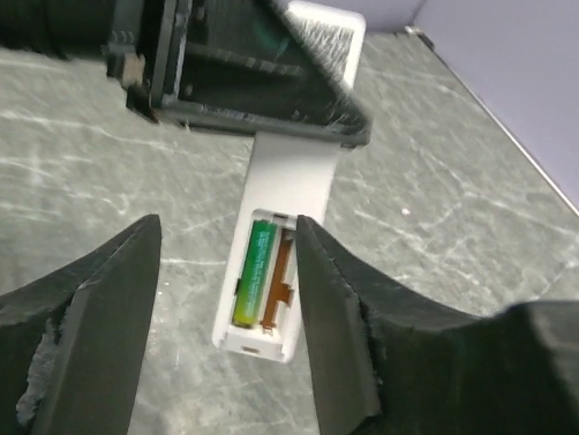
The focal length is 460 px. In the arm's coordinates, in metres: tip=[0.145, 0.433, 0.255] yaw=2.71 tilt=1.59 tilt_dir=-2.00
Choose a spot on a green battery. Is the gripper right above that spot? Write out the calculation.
Green battery: pixel (263, 233)
Going straight down, the gripper lands at: (150, 409)
Error right in the picture ≈ 0.023 m
Error up in the picture ≈ 0.022 m
Picture right, in the arm's axes = (cos(yaw), sin(yaw)) = (cos(2.71), sin(2.71)) = (-0.908, 0.418)
Picture up, in the arm's axes = (-sin(yaw), cos(yaw)) = (-0.418, -0.908)
Move = error right × picture right + error up × picture up = 0.023 × (-0.908, 0.418) + 0.022 × (-0.418, -0.908) = (-0.030, -0.010) m
New position = tip + move = (0.145, 0.433) + (-0.030, -0.010) = (0.115, 0.423) m
Length of the move = √((-0.030)² + (-0.010)²) = 0.032 m
Lined up (within 0.02 m)? 0.032 ≥ 0.02, so no
